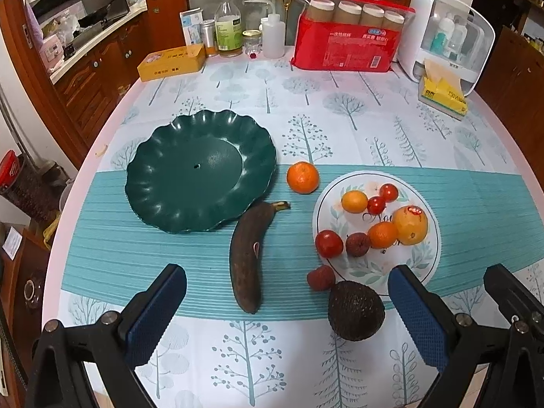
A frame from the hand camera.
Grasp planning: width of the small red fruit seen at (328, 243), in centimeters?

Roughly 3.2cm

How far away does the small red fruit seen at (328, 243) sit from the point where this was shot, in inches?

Roughly 11.0in

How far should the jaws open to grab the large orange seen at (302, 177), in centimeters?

Roughly 4.5cm

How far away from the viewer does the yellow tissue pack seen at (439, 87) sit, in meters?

Roughly 0.466m

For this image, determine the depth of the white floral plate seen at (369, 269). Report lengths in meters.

Roughly 0.288m

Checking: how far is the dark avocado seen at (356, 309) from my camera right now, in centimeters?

Roughly 21.4cm

